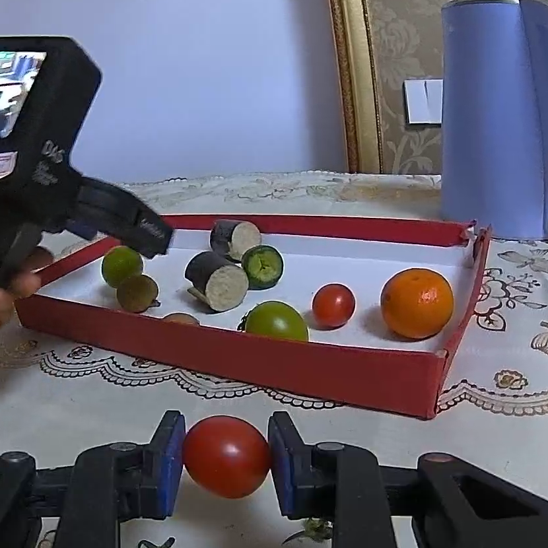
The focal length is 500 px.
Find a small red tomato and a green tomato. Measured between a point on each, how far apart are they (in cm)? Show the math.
Small red tomato: at (335, 302), depth: about 29.5 cm
Green tomato: at (276, 319), depth: about 26.0 cm
Difference across the image: about 4.1 cm
Depth difference = 29.5 - 26.0 = 3.5 cm
Total distance = sqrt(difference across the image^2 + depth difference^2) = sqrt(4.1^2 + 3.5^2) = 5.4 cm
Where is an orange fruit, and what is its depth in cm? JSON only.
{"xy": [416, 298], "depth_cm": 26.1}
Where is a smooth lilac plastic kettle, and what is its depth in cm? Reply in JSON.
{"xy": [519, 146], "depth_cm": 36.8}
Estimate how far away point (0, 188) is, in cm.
18.9
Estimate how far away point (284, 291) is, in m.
0.361
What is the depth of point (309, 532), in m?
0.165
